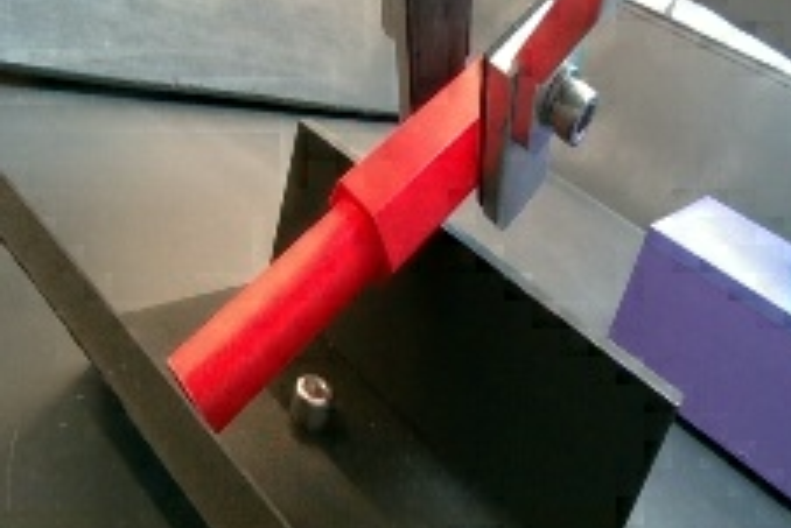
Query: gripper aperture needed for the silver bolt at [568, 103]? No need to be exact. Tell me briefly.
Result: I'd estimate 1 cm.
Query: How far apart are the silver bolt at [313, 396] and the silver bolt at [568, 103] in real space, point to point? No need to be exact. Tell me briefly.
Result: I get 8 cm.
